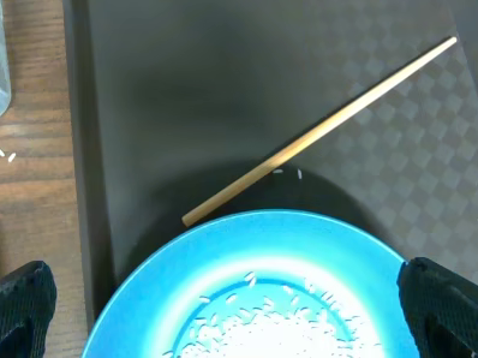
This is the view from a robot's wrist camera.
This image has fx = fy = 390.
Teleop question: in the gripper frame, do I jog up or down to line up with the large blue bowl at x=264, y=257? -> Move the gripper down.
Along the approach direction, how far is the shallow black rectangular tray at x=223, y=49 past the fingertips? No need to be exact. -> The shallow black rectangular tray at x=223, y=49: 0.21 meters.
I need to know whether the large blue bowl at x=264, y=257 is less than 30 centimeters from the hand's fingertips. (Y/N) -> Y
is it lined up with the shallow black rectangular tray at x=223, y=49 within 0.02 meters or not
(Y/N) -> Y
